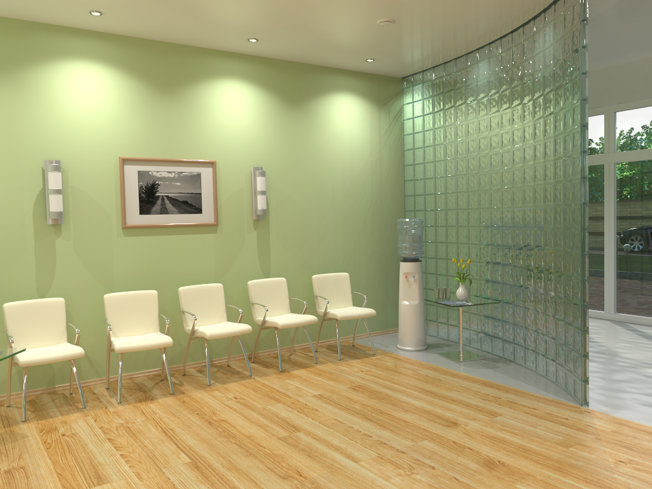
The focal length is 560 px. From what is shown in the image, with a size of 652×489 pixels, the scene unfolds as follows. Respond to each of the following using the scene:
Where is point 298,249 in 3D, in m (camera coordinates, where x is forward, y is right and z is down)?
(6.63, -0.32, 0.06)

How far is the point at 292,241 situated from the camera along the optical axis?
658cm

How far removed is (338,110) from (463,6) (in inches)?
89.2

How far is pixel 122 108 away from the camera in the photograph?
5477 millimetres

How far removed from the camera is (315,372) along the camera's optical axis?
5646 mm

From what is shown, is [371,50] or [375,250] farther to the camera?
[375,250]

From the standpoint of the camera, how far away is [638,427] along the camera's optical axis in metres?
4.00

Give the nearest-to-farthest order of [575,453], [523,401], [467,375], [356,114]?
[575,453] < [523,401] < [467,375] < [356,114]

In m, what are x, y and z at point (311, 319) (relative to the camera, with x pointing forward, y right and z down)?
(5.90, -0.15, 0.78)

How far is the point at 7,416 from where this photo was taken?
456 cm

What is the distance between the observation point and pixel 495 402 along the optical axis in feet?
15.2

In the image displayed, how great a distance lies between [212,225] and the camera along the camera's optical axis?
600cm

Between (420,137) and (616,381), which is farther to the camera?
(420,137)

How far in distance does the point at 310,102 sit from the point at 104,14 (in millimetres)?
2497

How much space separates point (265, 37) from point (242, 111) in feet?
2.86

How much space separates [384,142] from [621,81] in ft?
10.9

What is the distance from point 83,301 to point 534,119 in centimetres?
458

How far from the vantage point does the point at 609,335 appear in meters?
6.96

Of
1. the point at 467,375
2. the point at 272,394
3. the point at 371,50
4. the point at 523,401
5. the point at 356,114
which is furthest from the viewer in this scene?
the point at 356,114

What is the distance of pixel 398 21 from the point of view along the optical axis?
5.28m

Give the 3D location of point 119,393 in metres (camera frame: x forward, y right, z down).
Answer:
(4.83, -1.77, 1.28)

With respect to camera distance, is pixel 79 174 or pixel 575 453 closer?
pixel 575 453

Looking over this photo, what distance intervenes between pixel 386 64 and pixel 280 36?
5.37ft
